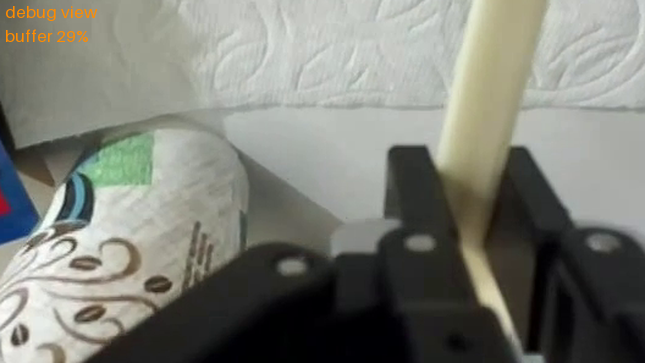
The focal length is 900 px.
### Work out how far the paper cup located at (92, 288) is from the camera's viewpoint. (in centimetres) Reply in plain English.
Roughly 23.4 centimetres from the viewpoint.

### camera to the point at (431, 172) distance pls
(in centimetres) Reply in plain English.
Roughly 15.6 centimetres.

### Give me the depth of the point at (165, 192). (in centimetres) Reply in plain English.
26.8 centimetres, roughly.

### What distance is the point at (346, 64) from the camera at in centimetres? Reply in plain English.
26.8 centimetres or so.

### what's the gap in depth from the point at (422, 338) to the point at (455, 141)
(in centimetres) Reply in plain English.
The point at (455, 141) is 5.6 centimetres farther back.

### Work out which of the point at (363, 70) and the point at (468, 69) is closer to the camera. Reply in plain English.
The point at (468, 69) is the nearer one.

